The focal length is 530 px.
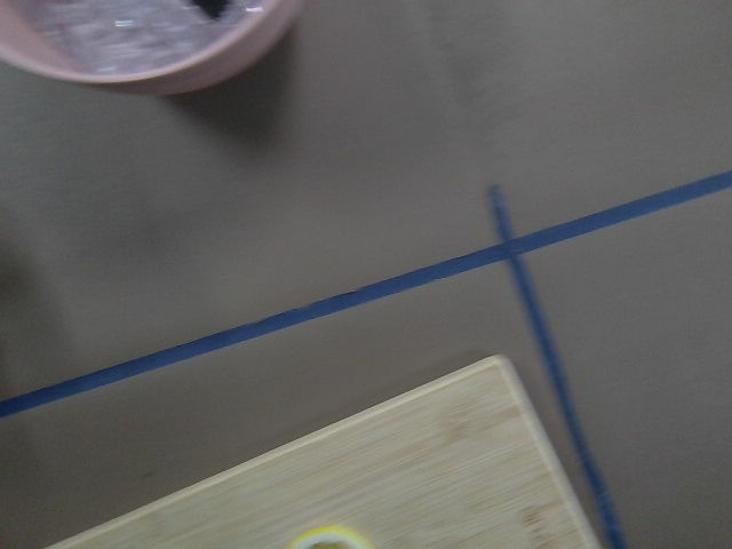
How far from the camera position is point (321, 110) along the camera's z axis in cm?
33.1

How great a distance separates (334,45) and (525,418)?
254 millimetres

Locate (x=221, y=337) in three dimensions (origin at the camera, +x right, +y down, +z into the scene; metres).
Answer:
(-0.091, 0.038, 0.333)

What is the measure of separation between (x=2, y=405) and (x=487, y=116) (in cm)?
35.5

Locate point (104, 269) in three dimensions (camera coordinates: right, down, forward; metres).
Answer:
(-0.165, -0.005, 0.334)

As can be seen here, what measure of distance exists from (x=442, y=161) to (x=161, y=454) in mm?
252

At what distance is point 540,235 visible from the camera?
0.326 meters

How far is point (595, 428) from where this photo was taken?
0.325 m

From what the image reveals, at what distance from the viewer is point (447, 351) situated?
327mm

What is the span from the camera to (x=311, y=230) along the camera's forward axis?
33.0cm

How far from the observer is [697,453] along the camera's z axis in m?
0.322

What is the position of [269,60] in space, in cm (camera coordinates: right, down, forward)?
(-6.1, -13.6, 33.1)

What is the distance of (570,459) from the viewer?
324 mm

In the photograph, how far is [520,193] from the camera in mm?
327

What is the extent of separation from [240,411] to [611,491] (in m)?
0.232

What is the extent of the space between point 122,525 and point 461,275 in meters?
0.255

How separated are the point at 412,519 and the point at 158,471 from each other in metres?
0.159

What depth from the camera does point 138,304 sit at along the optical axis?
0.334 metres
